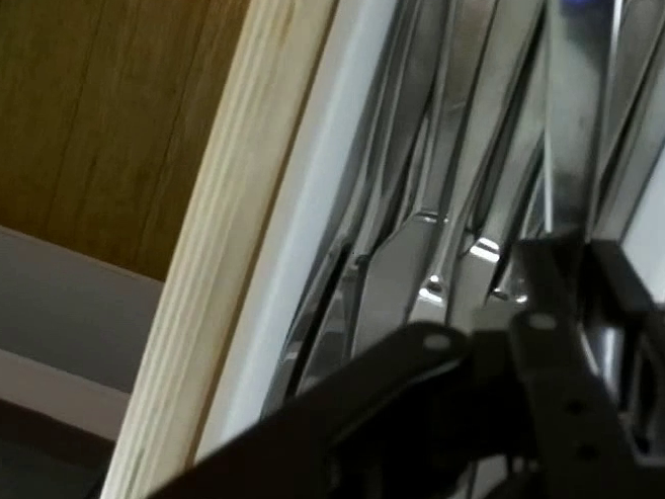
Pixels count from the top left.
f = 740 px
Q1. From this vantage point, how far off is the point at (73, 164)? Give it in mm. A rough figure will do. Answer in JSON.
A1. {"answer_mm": 1059}

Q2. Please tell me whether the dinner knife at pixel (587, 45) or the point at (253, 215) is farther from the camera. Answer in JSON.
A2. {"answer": "point at (253, 215)"}

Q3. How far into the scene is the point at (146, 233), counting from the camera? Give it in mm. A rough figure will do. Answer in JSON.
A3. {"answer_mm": 1067}

